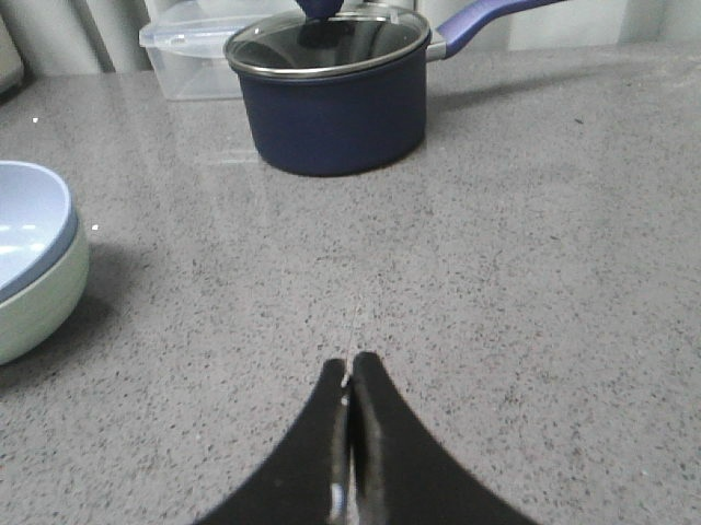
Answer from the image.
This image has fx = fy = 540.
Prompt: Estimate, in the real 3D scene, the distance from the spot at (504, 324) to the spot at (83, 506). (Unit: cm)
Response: roughly 22.4 cm

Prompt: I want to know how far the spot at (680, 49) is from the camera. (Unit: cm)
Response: Around 57.9 cm.

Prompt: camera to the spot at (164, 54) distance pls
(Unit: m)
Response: About 0.569 m from the camera.

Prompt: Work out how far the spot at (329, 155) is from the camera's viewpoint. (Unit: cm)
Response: It's about 43.1 cm away.

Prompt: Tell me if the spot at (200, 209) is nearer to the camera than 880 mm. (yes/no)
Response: Yes

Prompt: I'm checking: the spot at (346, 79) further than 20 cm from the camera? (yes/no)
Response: Yes

